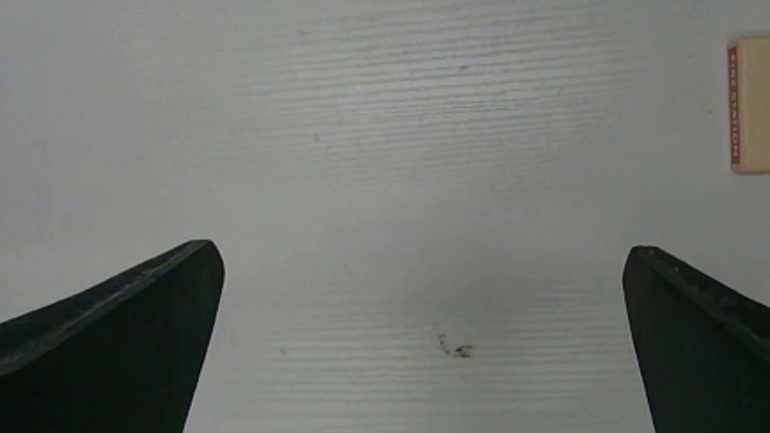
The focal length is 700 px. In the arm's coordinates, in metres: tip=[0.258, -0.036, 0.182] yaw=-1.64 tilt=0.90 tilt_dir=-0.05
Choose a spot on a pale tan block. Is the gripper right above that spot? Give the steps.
Pale tan block: pixel (767, 62)
Spot straight below the gripper: (444, 221)
Error right in the image ≈ 0.140 m
Error up in the image ≈ 0.070 m
Image right, in the arm's axes = (cos(yaw), sin(yaw)) = (cos(-1.64), sin(-1.64)) = (-0.069, -0.998)
Image up, in the arm's axes = (-sin(yaw), cos(yaw)) = (0.998, -0.069)
Move = error right × image right + error up × image up = 0.140 × (-0.069, -0.998) + 0.070 × (0.998, -0.069) = (0.060, -0.145) m
Goal = tip + move = (0.258, -0.036) + (0.060, -0.145) = (0.318, -0.181) m
Distance to move = √(0.060² + (-0.145)²) = 0.157 m
Lined up (within 0.02 m)? 0.157 ≥ 0.02, so no
